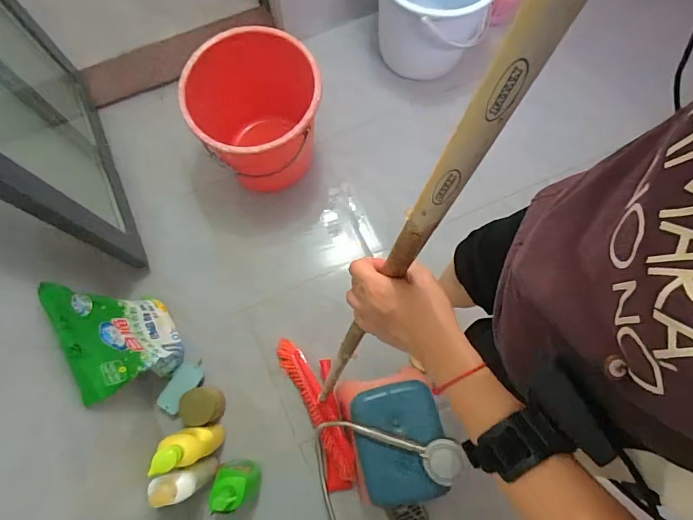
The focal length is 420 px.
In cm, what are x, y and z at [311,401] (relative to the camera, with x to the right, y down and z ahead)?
(-9.0, 36.2, 106.0)

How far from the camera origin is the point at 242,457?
1.083m

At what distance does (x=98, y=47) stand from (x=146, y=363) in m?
1.189

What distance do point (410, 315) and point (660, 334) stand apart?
196mm

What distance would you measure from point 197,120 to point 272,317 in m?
0.643

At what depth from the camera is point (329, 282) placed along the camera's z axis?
127.3cm

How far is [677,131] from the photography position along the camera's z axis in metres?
0.207

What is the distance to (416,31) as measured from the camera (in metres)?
1.208

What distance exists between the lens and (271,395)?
115.1 centimetres

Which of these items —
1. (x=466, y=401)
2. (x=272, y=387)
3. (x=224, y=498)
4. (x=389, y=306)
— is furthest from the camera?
(x=272, y=387)

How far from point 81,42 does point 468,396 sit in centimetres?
176.3

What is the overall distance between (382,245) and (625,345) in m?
1.192

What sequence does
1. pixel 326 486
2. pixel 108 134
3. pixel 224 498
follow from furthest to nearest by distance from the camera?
pixel 108 134 > pixel 326 486 > pixel 224 498

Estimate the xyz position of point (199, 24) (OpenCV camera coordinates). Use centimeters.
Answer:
(-52.2, -82.8, 152.6)

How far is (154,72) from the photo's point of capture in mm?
1430

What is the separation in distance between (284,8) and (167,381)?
4.318ft

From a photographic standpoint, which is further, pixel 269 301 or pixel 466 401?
pixel 269 301

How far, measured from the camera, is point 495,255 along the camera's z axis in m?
0.720

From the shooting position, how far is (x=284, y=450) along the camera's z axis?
1107 millimetres

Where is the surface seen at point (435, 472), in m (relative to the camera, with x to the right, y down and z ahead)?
(0.195, 0.469, 0.905)

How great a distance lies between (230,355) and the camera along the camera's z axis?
3.860 ft

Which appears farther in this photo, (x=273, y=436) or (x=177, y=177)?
(x=177, y=177)

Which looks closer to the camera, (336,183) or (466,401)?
(466,401)
